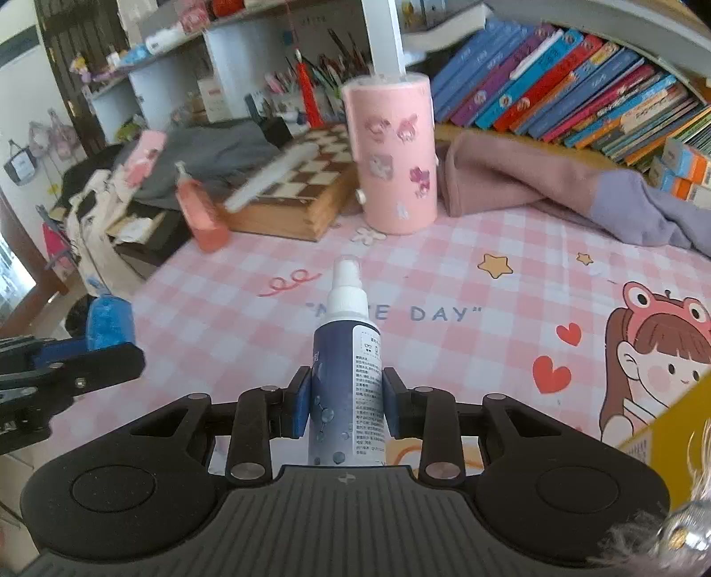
> State how much farther from the camera the spot at (304, 160) is than the spot at (507, 355).
My estimate is 19 cm.
> I wonder if the spot at (235, 255) is further away from the camera than the spot at (507, 383).
yes
> What margin of depth does the spot at (298, 47) have over the spot at (414, 56)?
I'd say 27 cm.
